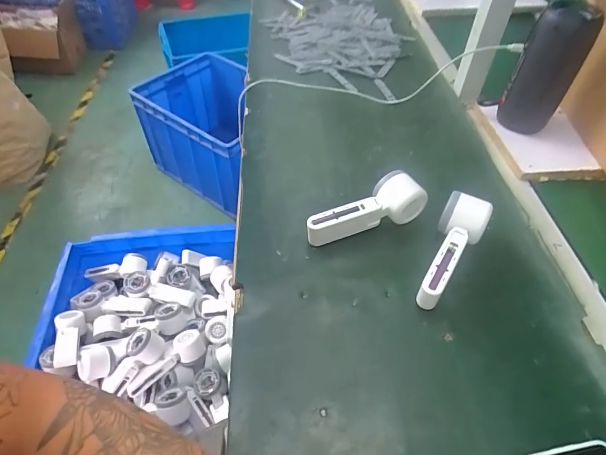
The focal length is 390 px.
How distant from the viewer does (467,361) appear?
419mm

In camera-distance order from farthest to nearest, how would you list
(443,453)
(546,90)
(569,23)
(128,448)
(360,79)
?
(360,79) → (546,90) → (569,23) → (443,453) → (128,448)

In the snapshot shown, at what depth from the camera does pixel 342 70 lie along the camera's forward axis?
2.739 feet

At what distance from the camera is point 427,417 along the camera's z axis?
0.381m

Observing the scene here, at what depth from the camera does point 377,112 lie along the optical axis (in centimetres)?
73.4

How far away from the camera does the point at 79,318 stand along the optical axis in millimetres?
881

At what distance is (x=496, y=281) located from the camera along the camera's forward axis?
480 millimetres

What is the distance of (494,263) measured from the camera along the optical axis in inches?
19.47

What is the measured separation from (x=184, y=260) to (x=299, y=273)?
0.583 m

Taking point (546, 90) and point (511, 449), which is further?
point (546, 90)

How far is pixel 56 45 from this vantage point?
2.284 meters

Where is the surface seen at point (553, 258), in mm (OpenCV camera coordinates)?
(322, 40, 503)

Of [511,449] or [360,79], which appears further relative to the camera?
[360,79]

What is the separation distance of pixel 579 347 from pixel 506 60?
0.469 meters

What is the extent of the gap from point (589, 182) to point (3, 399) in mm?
773

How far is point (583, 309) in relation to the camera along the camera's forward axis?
18.17 inches

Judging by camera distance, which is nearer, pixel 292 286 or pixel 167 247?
pixel 292 286

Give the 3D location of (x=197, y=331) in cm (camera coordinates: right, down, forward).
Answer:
(-22.6, 22.4, 84.0)

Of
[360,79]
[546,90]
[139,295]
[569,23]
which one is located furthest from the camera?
[139,295]

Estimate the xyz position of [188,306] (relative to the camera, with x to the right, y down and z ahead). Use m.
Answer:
(-0.273, 0.187, 0.929)

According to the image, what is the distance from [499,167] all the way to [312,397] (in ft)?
1.544

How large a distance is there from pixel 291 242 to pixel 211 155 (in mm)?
935

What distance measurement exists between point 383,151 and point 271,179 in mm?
211
